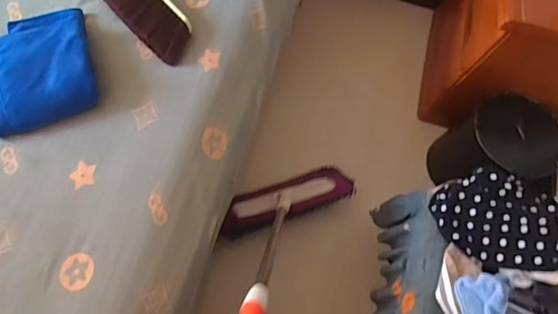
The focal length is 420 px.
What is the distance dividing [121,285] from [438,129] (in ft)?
3.474

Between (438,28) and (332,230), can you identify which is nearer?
(332,230)

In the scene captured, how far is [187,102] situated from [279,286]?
64.1 cm

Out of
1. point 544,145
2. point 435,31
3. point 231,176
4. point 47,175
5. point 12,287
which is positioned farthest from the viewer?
point 435,31

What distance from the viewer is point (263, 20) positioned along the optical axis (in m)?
0.889

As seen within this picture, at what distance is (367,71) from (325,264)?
2.369ft

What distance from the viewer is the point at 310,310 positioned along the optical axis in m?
1.177

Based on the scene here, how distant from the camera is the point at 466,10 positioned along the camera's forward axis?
1234mm

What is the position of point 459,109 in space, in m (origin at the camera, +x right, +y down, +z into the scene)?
(0.563, -0.150, 1.380)

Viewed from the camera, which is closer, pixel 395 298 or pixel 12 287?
pixel 12 287

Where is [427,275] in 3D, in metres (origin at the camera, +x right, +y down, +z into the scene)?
(0.263, 0.214, 0.787)

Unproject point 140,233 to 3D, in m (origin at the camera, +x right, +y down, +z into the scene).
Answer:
(-0.234, 0.128, 0.681)

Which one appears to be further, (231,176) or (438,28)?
(438,28)

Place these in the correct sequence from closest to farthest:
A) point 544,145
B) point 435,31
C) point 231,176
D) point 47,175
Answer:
point 47,175 < point 231,176 < point 544,145 < point 435,31

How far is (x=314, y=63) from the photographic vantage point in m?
1.509

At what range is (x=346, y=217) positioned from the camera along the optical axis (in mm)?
1176

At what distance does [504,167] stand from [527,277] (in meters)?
0.394

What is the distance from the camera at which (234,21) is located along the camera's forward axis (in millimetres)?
856

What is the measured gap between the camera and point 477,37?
3.628ft

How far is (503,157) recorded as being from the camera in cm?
108.7

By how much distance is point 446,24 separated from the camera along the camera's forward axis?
134.1 cm

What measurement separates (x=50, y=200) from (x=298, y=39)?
105.1cm

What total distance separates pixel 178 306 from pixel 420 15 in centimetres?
133.9
